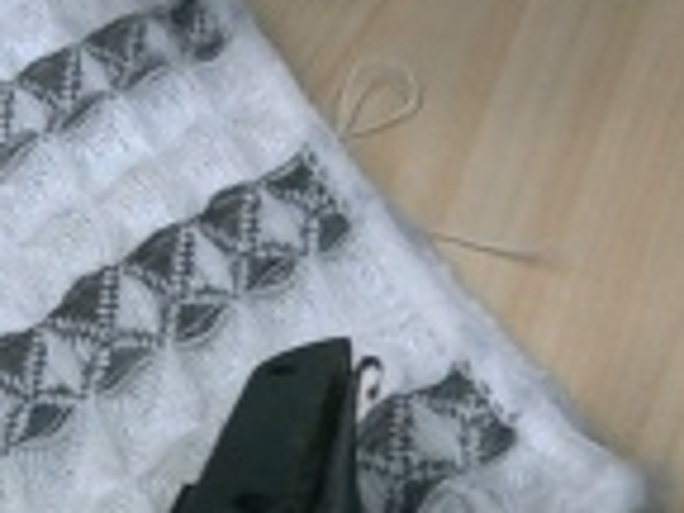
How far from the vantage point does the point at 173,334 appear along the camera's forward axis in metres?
0.121

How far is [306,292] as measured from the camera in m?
0.124

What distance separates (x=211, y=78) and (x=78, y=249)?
31mm

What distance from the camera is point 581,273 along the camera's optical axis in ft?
0.422

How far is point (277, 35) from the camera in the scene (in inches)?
6.22

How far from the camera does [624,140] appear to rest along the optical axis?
141mm

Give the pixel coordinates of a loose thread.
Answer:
(382, 87)

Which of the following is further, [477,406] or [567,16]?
[567,16]

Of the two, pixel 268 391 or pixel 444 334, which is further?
pixel 444 334

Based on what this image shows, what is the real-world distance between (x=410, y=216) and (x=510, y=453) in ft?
0.132

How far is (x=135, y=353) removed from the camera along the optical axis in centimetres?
12.0

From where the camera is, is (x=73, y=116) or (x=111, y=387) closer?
(x=111, y=387)

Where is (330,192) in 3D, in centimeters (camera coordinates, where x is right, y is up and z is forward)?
(-0.1, 0.8, 13.2)

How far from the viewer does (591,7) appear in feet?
0.513

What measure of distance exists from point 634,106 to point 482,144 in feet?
0.074

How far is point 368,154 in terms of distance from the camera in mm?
143

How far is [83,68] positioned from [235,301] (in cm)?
4.4

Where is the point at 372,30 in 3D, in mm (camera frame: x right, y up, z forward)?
(5, 33, 157)
